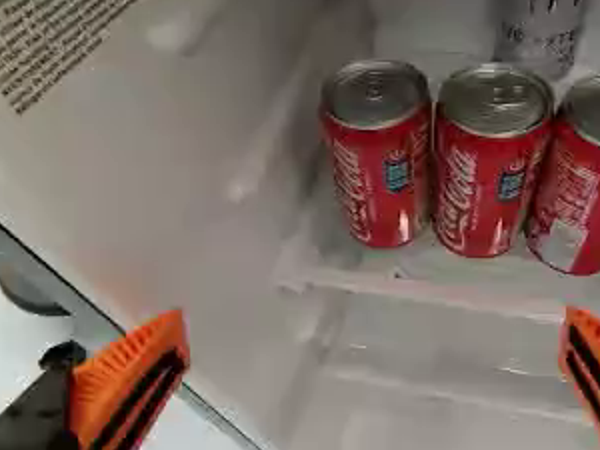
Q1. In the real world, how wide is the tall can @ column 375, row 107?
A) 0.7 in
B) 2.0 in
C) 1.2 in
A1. B) 2.0 in

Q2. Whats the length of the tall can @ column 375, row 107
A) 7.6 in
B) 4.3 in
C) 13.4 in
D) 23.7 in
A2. B) 4.3 in

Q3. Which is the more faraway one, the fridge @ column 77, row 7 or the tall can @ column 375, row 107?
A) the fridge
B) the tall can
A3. B) the tall can

